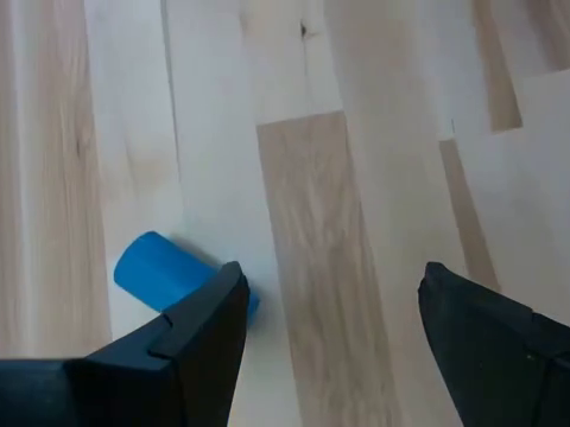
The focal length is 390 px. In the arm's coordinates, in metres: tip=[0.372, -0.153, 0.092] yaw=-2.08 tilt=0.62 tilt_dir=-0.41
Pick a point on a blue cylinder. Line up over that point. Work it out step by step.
Blue cylinder: at (160, 267)
Going straight down, the gripper lands at: (330, 300)
Error right in the image ≈ -0.074 m
Error up in the image ≈ 0.013 m
Image right, in the arm's axes = (cos(yaw), sin(yaw)) = (cos(-2.08), sin(-2.08)) = (-0.487, -0.873)
Image up, in the arm's axes = (-sin(yaw), cos(yaw)) = (0.873, -0.487)
Move = error right × image right + error up × image up = -0.074 × (-0.487, -0.873) + 0.013 × (0.873, -0.487) = (0.047, 0.058) m
Target = tip + move = (0.372, -0.153) + (0.047, 0.058) = (0.419, -0.095) m
Distance to move = √(0.047² + 0.058²) = 0.075 m
Lined up already (within 0.02 m)? 0.075 ≥ 0.02, so no
